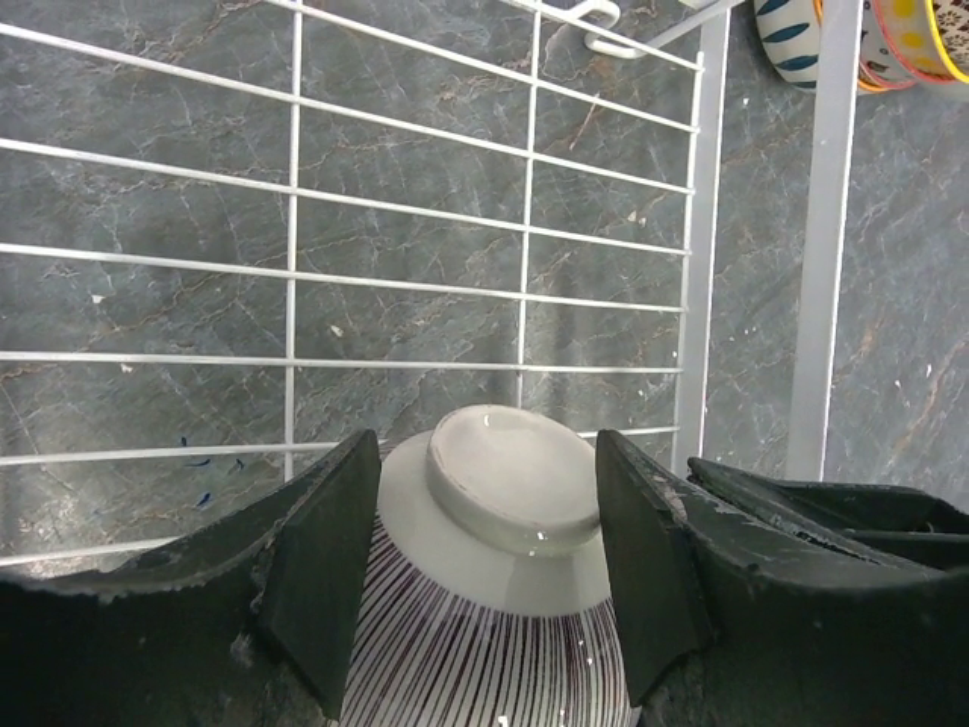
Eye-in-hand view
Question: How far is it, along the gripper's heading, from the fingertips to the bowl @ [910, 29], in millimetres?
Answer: 195 millimetres from the fingertips.

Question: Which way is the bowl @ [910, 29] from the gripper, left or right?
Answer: Looks like right.

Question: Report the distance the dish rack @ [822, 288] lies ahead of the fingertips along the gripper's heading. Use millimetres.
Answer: 74 millimetres more.

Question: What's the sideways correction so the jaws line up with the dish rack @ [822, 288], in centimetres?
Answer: 12.1 centimetres right.

